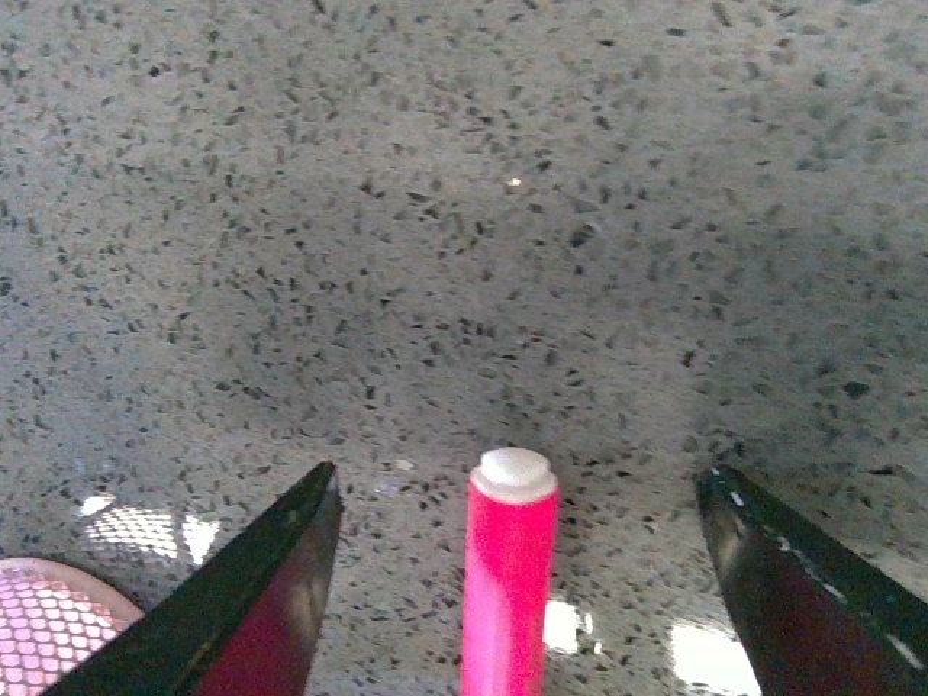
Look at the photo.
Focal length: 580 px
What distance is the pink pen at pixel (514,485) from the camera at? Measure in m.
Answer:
0.10
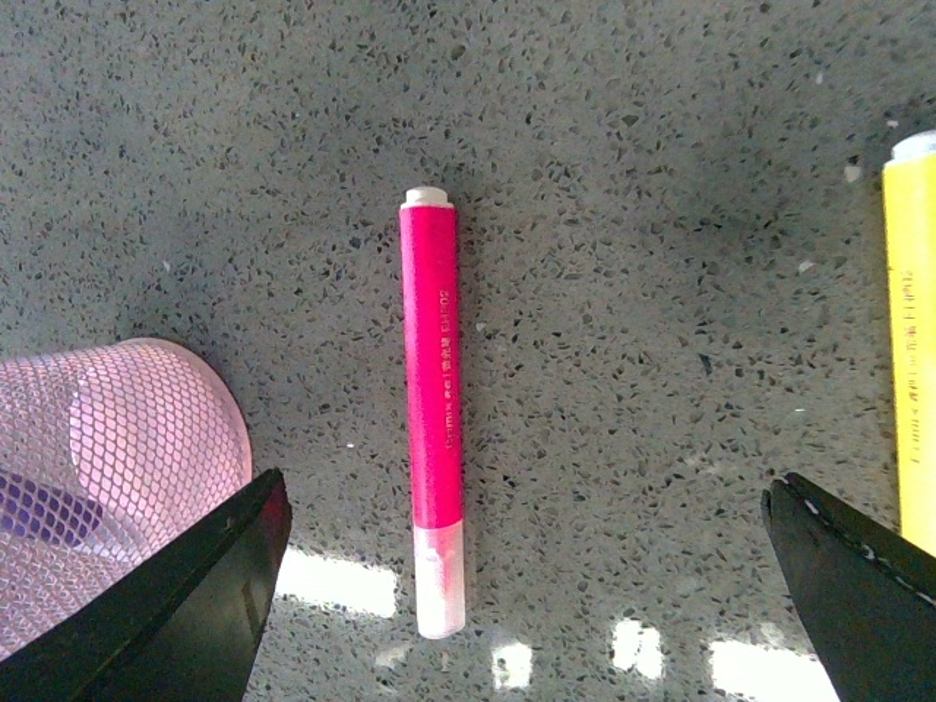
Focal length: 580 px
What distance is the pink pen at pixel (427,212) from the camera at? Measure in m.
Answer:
0.16
